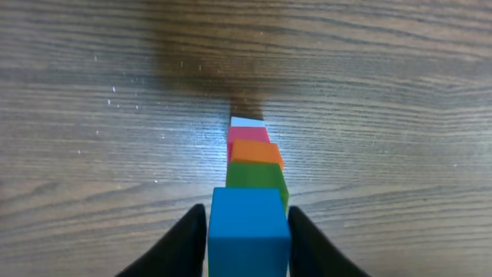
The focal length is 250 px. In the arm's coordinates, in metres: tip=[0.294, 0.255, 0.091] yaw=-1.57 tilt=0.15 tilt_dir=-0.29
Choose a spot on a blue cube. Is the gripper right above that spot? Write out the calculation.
Blue cube: at (247, 240)
Spot straight below the gripper: (245, 218)
Gap right in the image ≈ 0.000 m
Gap up in the image ≈ 0.010 m, after correcting for the viewing angle (in raw pixels, the point is below the landing spot)
Image right, in the arm's axes = (cos(yaw), sin(yaw)) = (cos(-1.57), sin(-1.57)) = (0.001, -1.000)
Image up, in the arm's axes = (-sin(yaw), cos(yaw)) = (1.000, 0.001)
Move = gap right × image right + gap up × image up = 0.000 × (0.001, -1.000) + 0.010 × (1.000, 0.001) = (0.010, 0.000) m
Goal = tip + move = (0.294, 0.255) + (0.010, 0.000) = (0.304, 0.255) m
Distance to move = √(0.010² + 0.000²) = 0.010 m
Lined up (within 0.02 m)? 0.010 < 0.02, so yes
